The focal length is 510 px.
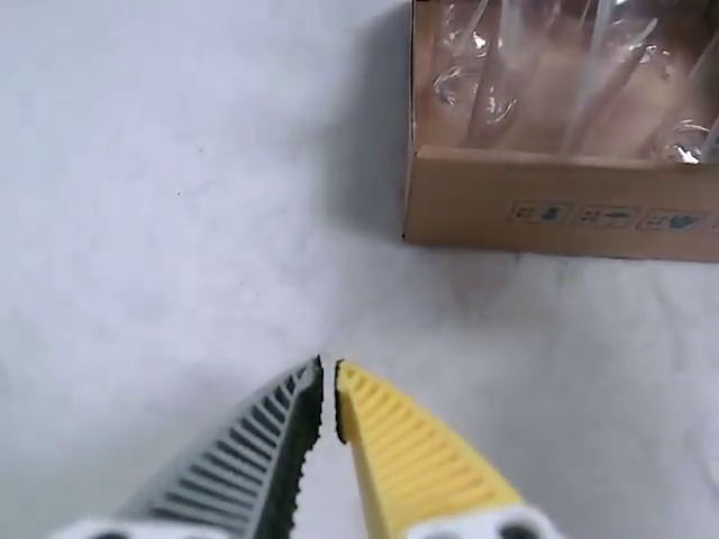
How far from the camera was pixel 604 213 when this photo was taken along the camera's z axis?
0.579 feet

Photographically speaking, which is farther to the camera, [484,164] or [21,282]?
[21,282]

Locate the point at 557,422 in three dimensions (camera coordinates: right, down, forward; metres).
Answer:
(0.065, 0.050, 0.167)

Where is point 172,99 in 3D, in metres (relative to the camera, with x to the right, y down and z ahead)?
(-0.087, -0.079, 0.234)

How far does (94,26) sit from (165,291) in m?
0.161

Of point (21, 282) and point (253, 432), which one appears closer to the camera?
point (253, 432)

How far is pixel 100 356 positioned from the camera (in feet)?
0.582

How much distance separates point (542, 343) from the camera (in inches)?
7.10

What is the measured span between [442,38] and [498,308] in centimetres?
14.2

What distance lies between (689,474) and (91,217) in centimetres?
23.3

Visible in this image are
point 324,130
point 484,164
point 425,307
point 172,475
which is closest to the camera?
point 172,475

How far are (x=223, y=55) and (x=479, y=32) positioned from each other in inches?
4.95

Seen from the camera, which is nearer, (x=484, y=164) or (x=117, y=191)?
(x=484, y=164)

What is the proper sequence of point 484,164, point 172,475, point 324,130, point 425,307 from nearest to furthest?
1. point 172,475
2. point 484,164
3. point 425,307
4. point 324,130

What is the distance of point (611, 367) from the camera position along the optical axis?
17.6cm

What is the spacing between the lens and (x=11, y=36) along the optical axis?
0.254 metres

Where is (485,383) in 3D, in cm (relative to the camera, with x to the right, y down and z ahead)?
(4.3, 3.8, 17.3)

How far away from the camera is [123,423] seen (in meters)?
0.167

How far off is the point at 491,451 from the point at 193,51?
224mm

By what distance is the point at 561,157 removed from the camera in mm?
157

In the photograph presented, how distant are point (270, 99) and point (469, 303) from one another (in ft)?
0.431

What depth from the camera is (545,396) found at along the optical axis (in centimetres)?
17.1

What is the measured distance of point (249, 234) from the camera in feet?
0.658
